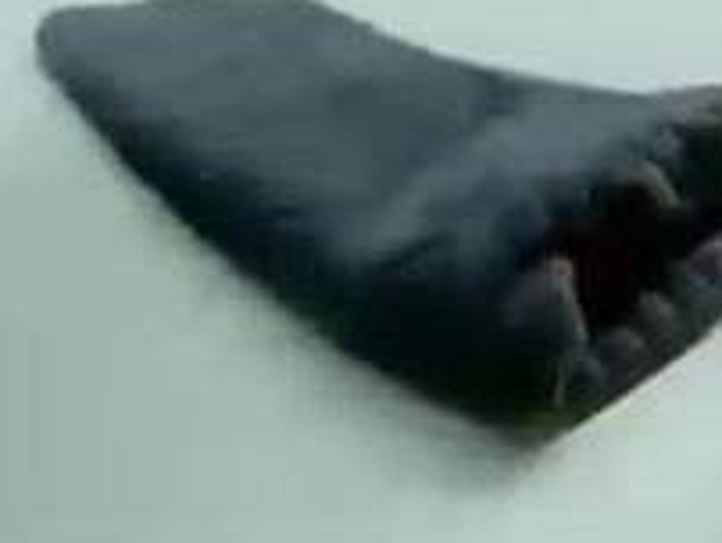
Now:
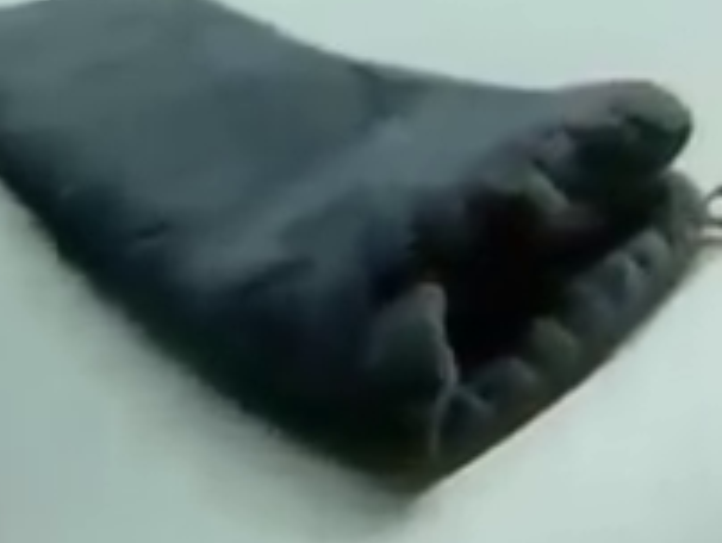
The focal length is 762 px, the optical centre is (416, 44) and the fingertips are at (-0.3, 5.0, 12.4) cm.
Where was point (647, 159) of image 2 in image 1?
out of view
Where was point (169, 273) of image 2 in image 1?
[319, 250]
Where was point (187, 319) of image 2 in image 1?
[334, 292]
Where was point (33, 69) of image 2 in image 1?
[150, 64]
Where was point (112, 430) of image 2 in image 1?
[259, 397]
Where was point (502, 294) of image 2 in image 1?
[618, 270]
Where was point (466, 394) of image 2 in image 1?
[587, 357]
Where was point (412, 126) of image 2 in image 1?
[521, 123]
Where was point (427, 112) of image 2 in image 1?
[534, 111]
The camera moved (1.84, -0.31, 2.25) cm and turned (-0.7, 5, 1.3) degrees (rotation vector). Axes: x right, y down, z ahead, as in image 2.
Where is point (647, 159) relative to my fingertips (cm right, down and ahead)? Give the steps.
Match in image 1: out of view, so can't triangulate
Depth by eye: about 22.9 cm
Right of the camera: about 7.2 cm
Down from the camera: about 3.6 cm
Offset = (right, down, depth) - fingertips = (7.2, 3.6, 22.9) - (-0.3, 5.0, 12.4) = (7.5, -1.4, 10.5) cm
Between the fingers? no
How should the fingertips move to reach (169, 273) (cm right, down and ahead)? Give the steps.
Match in image 1: (319, 250)
Lens distortion: too large to triangulate
Depth by eye: about 19.3 cm
Right of the camera: about -6.7 cm
Down from the camera: about 6.2 cm
Offset = (right, down, depth) - fingertips = (-6.7, 6.2, 19.3) - (-0.3, 5.0, 12.4) = (-6.4, 1.2, 6.9) cm
Between the fingers? no
